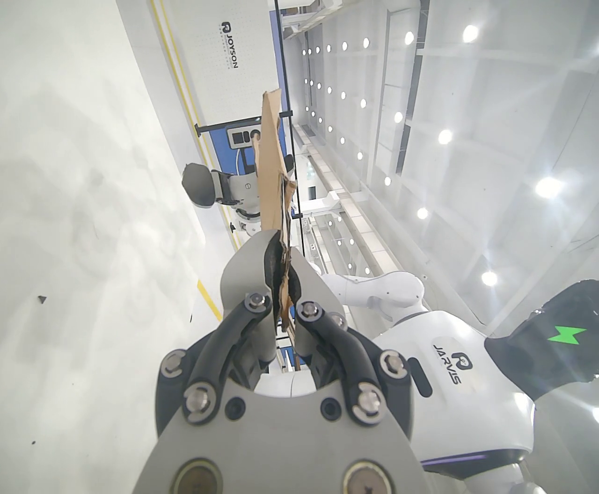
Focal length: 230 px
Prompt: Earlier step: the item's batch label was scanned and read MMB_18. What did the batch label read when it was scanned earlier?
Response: MMB_18

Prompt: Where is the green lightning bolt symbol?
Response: On the robot's black head

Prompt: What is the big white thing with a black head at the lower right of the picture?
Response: It is a white humanoid-looking robot.

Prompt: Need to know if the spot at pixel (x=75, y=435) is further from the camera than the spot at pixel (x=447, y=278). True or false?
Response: false

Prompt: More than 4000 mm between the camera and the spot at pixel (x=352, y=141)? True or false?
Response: true

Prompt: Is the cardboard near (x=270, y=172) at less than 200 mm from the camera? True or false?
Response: true

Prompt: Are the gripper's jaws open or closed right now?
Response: The gripper is closed on a piece of brown material.

